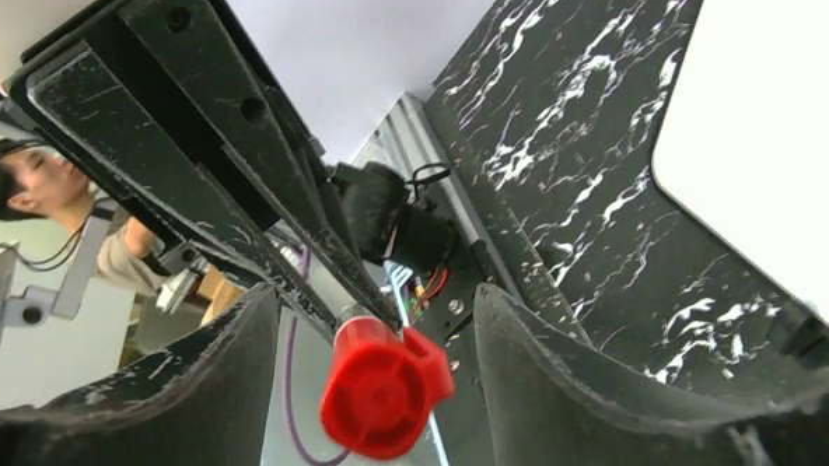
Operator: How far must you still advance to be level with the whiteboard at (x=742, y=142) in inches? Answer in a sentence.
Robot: It's 5.9 inches.
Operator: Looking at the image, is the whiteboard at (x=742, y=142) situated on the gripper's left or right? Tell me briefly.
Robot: Hmm, right.
